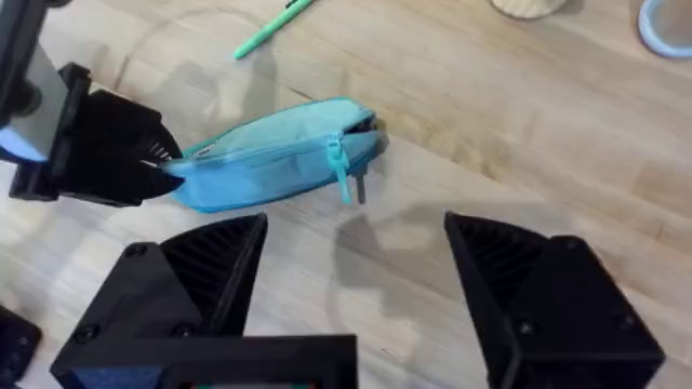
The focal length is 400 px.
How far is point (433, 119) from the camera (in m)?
0.437
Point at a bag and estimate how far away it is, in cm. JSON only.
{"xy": [296, 150], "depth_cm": 35.8}
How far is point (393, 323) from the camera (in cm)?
42.6
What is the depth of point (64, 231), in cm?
47.0
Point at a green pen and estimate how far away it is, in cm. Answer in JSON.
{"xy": [279, 21], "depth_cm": 45.3}
